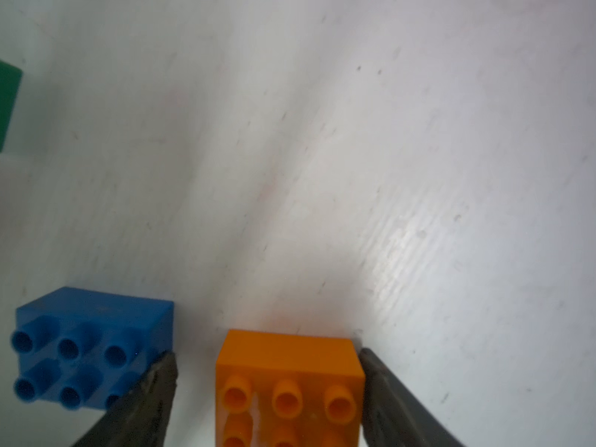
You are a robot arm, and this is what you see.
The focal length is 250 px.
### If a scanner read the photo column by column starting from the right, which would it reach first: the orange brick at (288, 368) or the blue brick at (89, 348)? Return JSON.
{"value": "the orange brick"}

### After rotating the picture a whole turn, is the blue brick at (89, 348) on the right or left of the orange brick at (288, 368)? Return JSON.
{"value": "left"}

